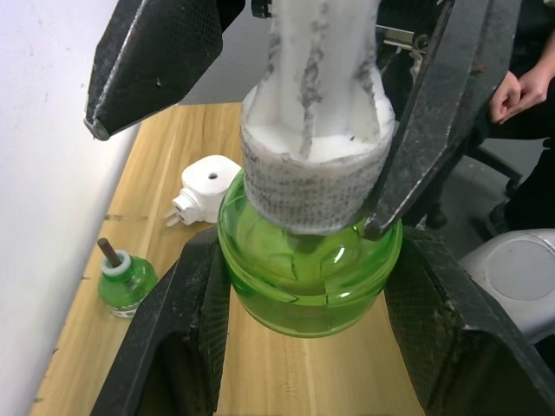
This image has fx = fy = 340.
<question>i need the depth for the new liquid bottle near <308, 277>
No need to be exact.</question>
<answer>7 cm</answer>
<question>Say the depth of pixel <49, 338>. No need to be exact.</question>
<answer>26 cm</answer>
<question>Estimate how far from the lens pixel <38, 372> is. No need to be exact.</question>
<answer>25 cm</answer>
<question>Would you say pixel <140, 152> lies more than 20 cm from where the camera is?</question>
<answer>yep</answer>
